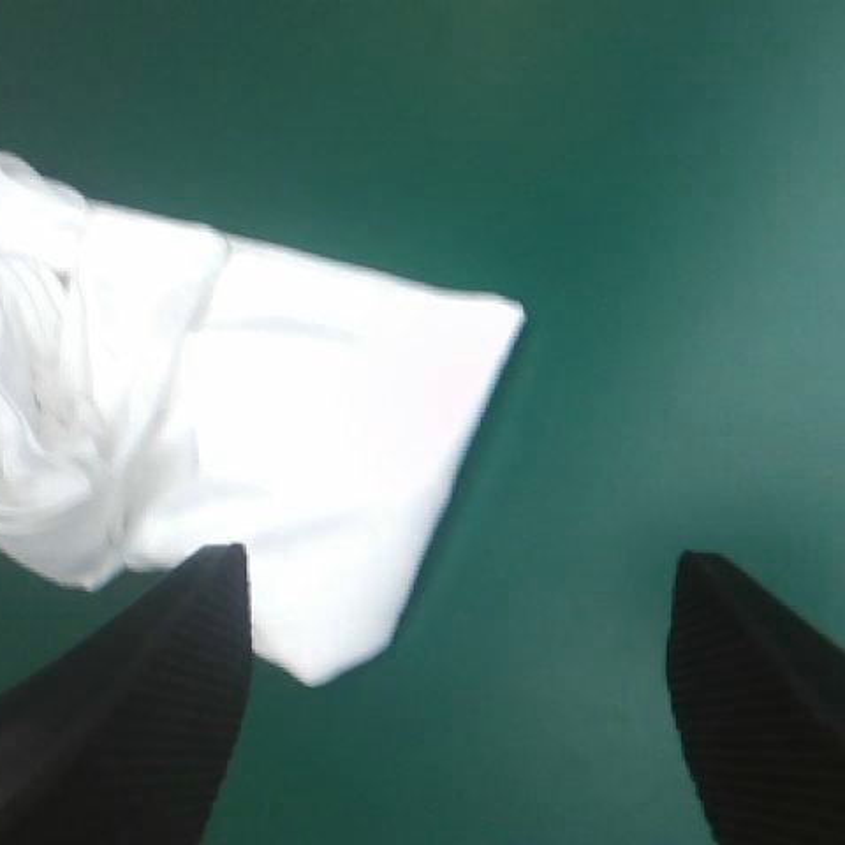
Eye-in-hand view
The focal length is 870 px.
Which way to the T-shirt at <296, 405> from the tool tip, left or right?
left
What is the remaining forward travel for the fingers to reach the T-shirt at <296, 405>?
213 mm
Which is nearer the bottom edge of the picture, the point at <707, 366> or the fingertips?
the fingertips
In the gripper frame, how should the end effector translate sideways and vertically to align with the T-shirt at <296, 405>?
left by 63 mm; down by 57 mm
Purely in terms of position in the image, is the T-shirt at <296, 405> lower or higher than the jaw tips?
higher
